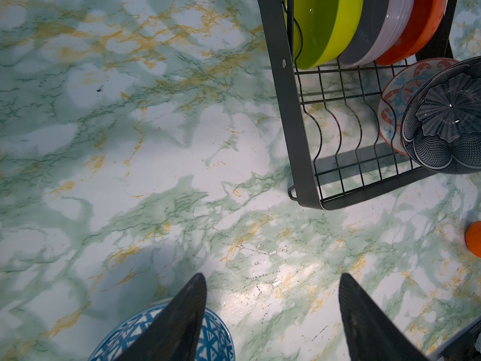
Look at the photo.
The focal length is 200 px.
The TCP must translate sideways to align with the blue geometric bowl located at (215, 349), by 48 mm left.
Relative to the end effector, the dish rack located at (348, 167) falls on the right.
Projected onto the approach axis, the distance from the fingertips to the dish rack comes to 219 mm.
Along the gripper's pointing direction, the blue geometric bowl located at (215, 349) lies ahead of the fingertips by 34 mm.
In image space, the end effector points at the blue geometric bowl located at (215, 349) after moving down.
